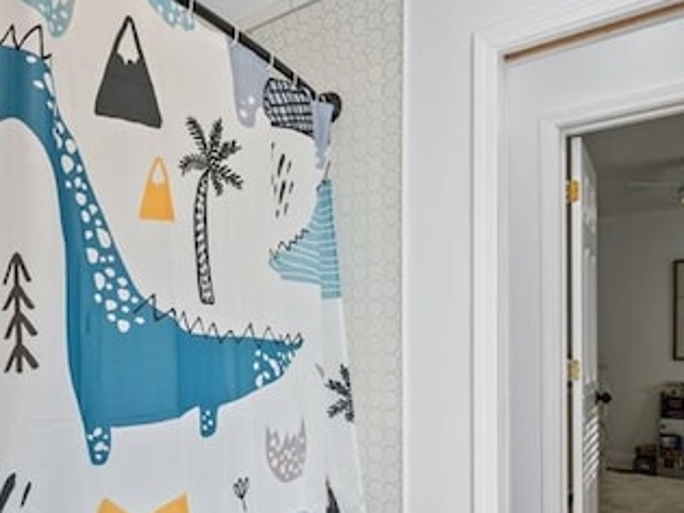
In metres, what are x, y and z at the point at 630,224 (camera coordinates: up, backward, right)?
(0.25, -5.49, 2.62)

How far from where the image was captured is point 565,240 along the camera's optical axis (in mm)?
2438

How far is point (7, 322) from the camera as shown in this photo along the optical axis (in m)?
0.91

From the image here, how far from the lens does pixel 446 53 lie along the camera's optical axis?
1826 mm

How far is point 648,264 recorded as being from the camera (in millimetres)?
5399

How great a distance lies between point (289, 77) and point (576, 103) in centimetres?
120

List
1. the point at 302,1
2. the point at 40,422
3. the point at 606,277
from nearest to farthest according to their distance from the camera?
the point at 40,422 < the point at 302,1 < the point at 606,277

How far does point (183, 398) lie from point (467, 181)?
1.02 m

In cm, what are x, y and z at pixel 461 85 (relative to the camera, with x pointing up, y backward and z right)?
(49, -179, 34)

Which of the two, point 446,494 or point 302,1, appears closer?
point 446,494

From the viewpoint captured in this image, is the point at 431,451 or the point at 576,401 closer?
the point at 431,451

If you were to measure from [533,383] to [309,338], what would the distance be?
1188mm

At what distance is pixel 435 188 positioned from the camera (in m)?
1.80

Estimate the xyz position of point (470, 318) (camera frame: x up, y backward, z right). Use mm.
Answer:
(-187, -1696, 368)

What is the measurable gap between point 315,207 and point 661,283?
462 cm

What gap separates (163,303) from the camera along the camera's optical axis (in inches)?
47.3

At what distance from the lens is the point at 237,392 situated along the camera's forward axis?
1.36 metres

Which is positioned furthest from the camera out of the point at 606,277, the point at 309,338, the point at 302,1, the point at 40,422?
the point at 606,277

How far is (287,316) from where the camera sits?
1.57 metres

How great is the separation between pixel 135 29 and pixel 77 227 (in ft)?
1.49

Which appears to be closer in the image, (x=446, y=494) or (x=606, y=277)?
(x=446, y=494)

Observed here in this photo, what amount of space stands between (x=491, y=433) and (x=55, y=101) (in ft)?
4.41

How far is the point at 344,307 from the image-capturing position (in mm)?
1927
